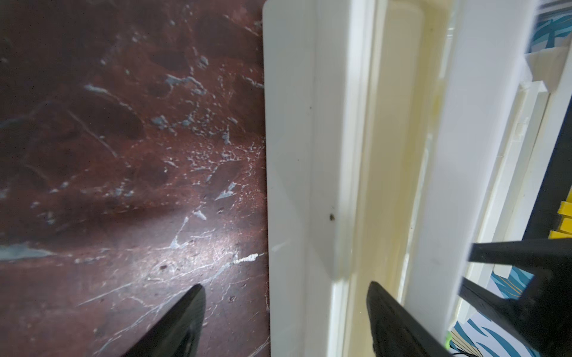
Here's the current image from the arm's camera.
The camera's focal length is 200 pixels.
### For this image, determine the depth of the spot at (136, 281).
1. 23.4 cm
2. 11.9 cm
3. 6.1 cm
2. 11.9 cm

### How far is the spot at (125, 89) from the spot at (175, 68)?
1. 4.7 cm
2. 2.6 cm
3. 8.2 cm
2. 2.6 cm

### What is the distance between the camera and the spot at (477, 326)?
1. 62.3 cm
2. 32.5 cm
1. 62.3 cm

### distance camera the spot at (101, 339)
1. 11.5 cm
2. 23.8 cm
3. 5.6 cm
1. 11.5 cm

### Which has the larger distance to the camera, the spot at (125, 89) or the spot at (276, 257)?
1. the spot at (125, 89)
2. the spot at (276, 257)
2. the spot at (276, 257)

### Let me know the depth of the spot at (139, 33).
1. 19.6 cm
2. 9.8 cm
2. 9.8 cm

### So how far away from us is the spot at (175, 68) in this picture?
1. 16.2 cm
2. 24.3 cm
3. 10.8 cm
3. 10.8 cm

